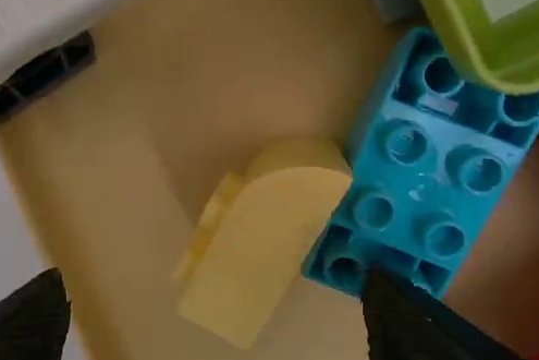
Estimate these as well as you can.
In this image, the curved yellow block sits on the gripper's right.
In this image, the blue brick sits on the gripper's right.
